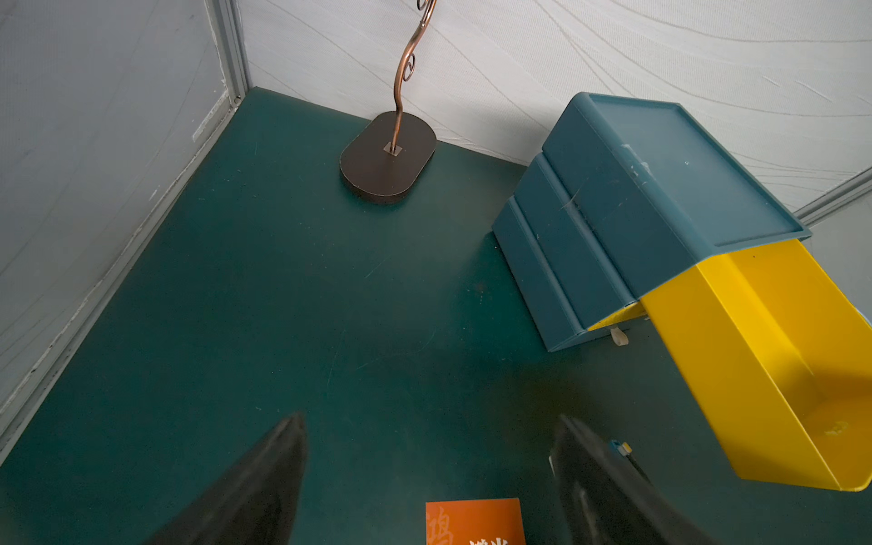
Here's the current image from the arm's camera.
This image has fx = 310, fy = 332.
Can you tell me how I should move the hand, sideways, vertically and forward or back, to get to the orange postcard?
Right by 0.041 m / down by 0.251 m / forward by 0.098 m
